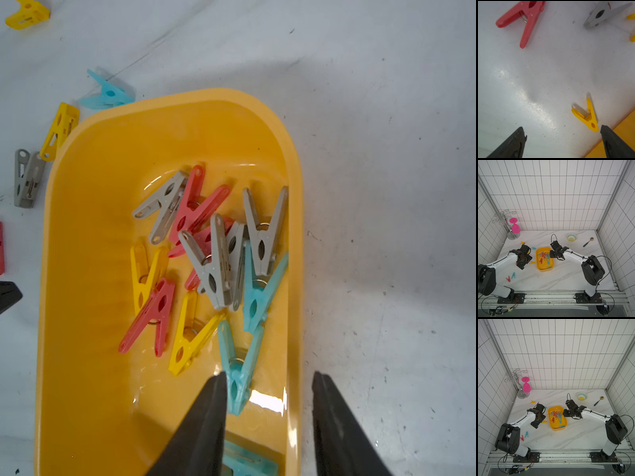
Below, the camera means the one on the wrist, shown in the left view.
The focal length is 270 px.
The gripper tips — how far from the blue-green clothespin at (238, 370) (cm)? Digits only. 9.1
